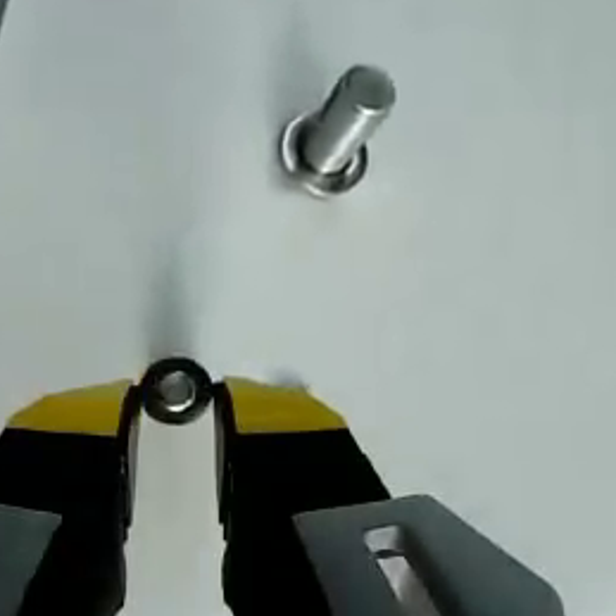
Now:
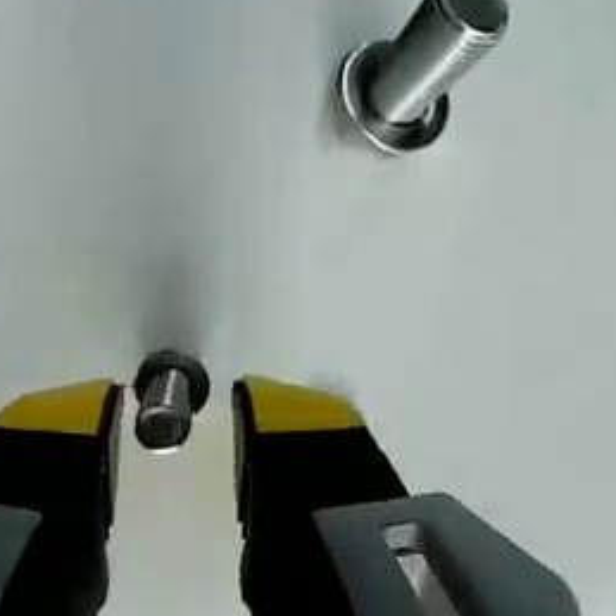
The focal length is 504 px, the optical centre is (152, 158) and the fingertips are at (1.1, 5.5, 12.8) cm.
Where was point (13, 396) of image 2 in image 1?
[34, 397]
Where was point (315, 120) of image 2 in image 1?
[265, 169]
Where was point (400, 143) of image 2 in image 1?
[330, 189]
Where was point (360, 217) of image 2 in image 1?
[303, 245]
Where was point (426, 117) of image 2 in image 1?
[350, 167]
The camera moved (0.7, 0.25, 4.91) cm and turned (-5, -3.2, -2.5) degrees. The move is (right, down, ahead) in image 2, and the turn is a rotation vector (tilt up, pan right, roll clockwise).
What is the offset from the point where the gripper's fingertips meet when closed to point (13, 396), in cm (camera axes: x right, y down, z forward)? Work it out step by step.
In image 1: (34, 397)
Lens distortion: large, but it mostly cancels out here
With the camera's turn undone = (34, 397) rotated by (5, 3.2, 2.5) degrees = (58, 338)
Disparity in y = 338 - 396 = -58 px
Pixels from centre = 338 - 158 = 180 px
Depth = (focal length × move down - pixels from centre × move ahead) / disparity = (504 × 0.25 - 180 × 4.91) / (-58) = (126 - 883.8) / (-58) = -757.8 / (-58) = 13.1 cm
Right of the camera ≈ -4.1 cm
Down from the camera ≈ 6.9 cm
From the fingertips = (right, down, depth) - fingertips = (-4.1, 6.9, 13.1) - (1.1, 5.5, 12.8) = (-5.2, 1.4, 0.3) cm
Between the fingers? no
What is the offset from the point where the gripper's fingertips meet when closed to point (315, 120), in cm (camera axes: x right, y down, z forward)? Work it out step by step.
In image 1: (265, 169)
Lens distortion: too large to triangulate
Depth ≈ 15.2 cm
Right of the camera ≈ 5.1 cm
Down from the camera ≈ -1.2 cm
From the fingertips = (right, down, depth) - fingertips = (5.1, -1.2, 15.2) - (1.1, 5.5, 12.8) = (4.0, -6.7, 2.4) cm
Between the fingers? no
